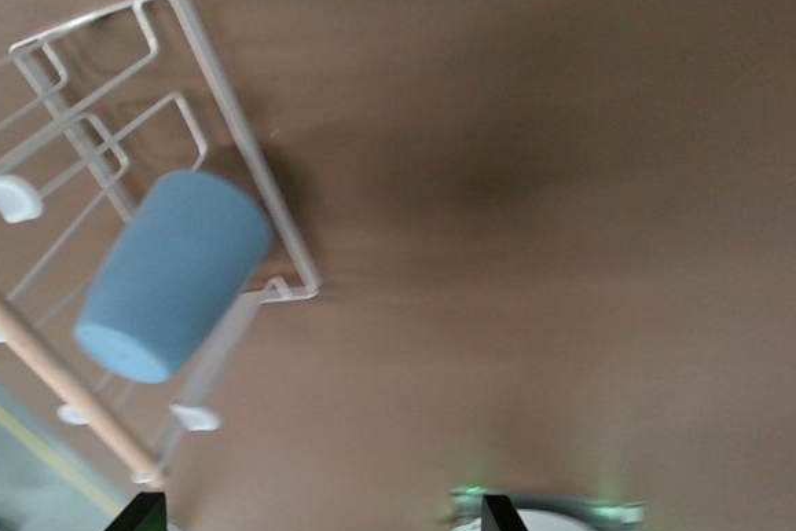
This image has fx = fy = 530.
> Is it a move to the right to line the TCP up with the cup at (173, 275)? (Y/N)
N.
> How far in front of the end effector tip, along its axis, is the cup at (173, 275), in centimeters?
~12.2 cm.
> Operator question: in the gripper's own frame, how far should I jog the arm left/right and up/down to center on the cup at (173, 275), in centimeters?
8.8 cm to the left, then 6.5 cm up.
